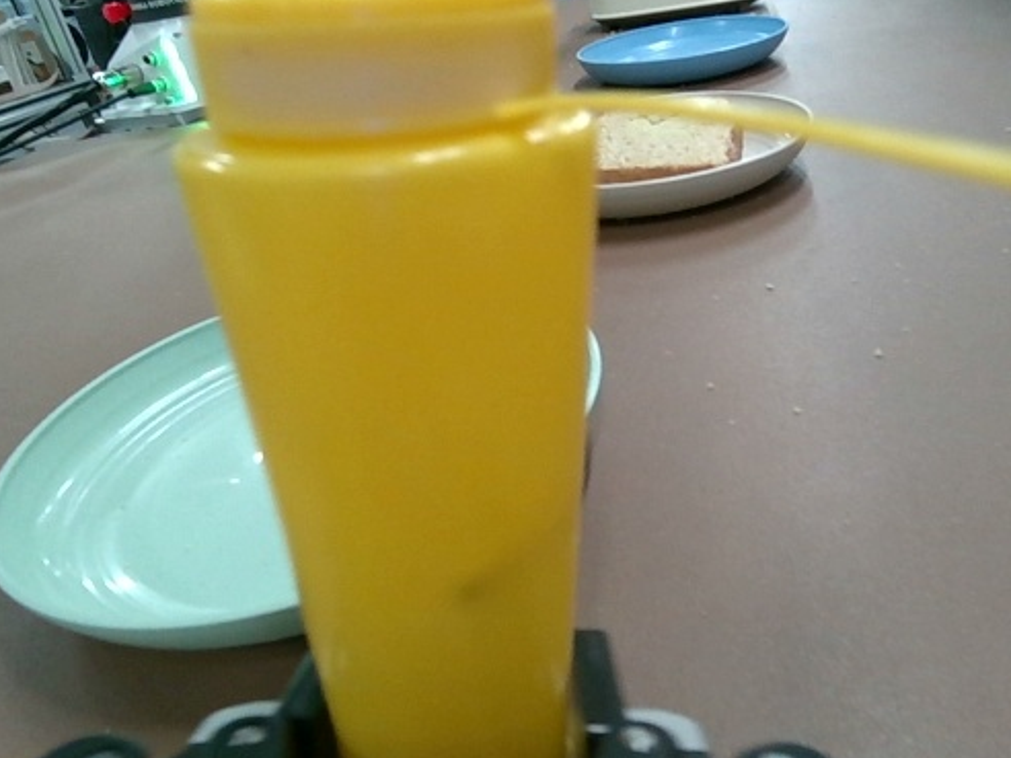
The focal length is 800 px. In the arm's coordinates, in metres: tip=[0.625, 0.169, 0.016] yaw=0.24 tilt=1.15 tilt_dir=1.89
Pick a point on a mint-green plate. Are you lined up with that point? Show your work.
Mint-green plate: pixel (128, 524)
Going straight down, the gripper lands at: (491, 738)
Error right in the picture ~ -0.119 m
Error up in the picture ~ 0.086 m
Picture right, in the arm's axes = (cos(yaw), sin(yaw)) = (cos(0.24), sin(0.24)) = (0.971, 0.238)
Picture up, in the arm's axes = (-sin(yaw), cos(yaw)) = (-0.238, 0.971)
Move = error right * picture right + error up * picture up = -0.119 * (0.971, 0.238) + 0.086 * (-0.238, 0.971) = (-0.136, 0.055) m
Goal = tip + move = (0.625, 0.169) + (-0.136, 0.055) = (0.489, 0.224) m
Length of the move = sqrt((-0.136)**2 + 0.055**2) = 0.147 m
Lined up (within 0.02 m)? 0.147 >= 0.02, so no
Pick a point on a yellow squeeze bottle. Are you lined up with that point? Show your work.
Yellow squeeze bottle: pixel (397, 226)
Going straight down, the gripper lands at: (491, 738)
Error right in the picture ~ 0.019 m (measured in the arm's xy plane; from this camera angle, the point appears left of the landing spot)
Error up in the picture ~ -0.044 m (measured in the arm's xy plane; from this camera angle, the point appears above the landing spot)
Picture right, in the arm's axes = (cos(yaw), sin(yaw)) = (cos(0.24), sin(0.24)) = (0.971, 0.238)
Picture up, in the arm's axes = (-sin(yaw), cos(yaw)) = (-0.238, 0.971)
Move = error right * picture right + error up * picture up = 0.019 * (0.971, 0.238) + (-0.044) * (-0.238, 0.971) = (0.029, -0.038) m
Goal = tip + move = (0.625, 0.169) + (0.029, -0.038) = (0.654, 0.131) m
Length of the move = sqrt(0.029**2 + (-0.038)**2) = 0.048 m
Lined up (within 0.02 m)? 0.048 >= 0.02, so no
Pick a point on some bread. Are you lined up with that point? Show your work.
Bread: pixel (638, 148)
Going straight down, the gripper lands at: (491, 738)
Error right in the picture ~ 0.083 m
Error up in the picture ~ 0.365 m
Picture right, in the arm's axes = (cos(yaw), sin(yaw)) = (cos(0.24), sin(0.24)) = (0.971, 0.238)
Picture up, in the arm's axes = (-sin(yaw), cos(yaw)) = (-0.238, 0.971)
Move = error right * picture right + error up * picture up = 0.083 * (0.971, 0.238) + 0.365 * (-0.238, 0.971) = (-0.006, 0.374) m
Goal = tip + move = (0.625, 0.169) + (-0.006, 0.374) = (0.619, 0.543) m
Length of the move = sqrt((-0.006)**2 + 0.374**2) = 0.374 m
Lined up (within 0.02 m)? 0.374 >= 0.02, so no
